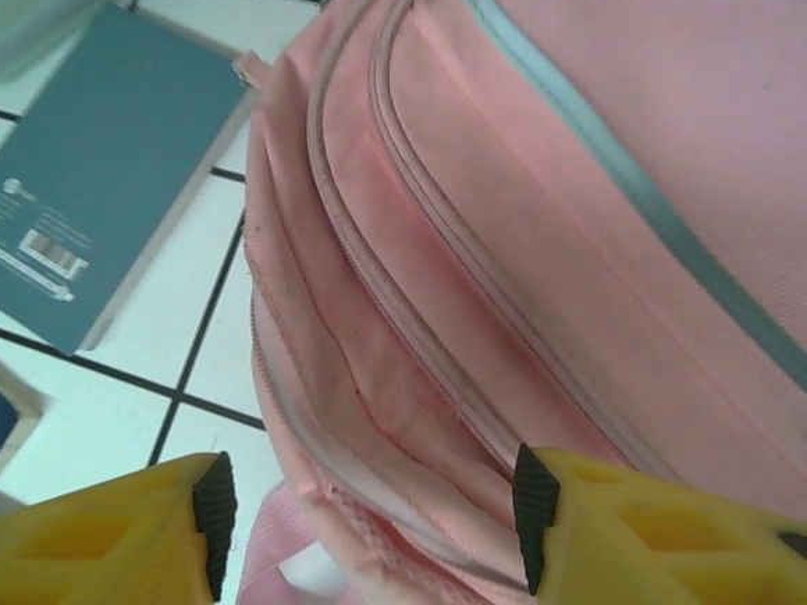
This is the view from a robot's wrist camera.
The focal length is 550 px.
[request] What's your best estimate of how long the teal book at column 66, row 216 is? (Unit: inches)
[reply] My estimate is 6 in.
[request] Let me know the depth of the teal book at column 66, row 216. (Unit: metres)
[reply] The teal book at column 66, row 216 sits about 0.24 m away.
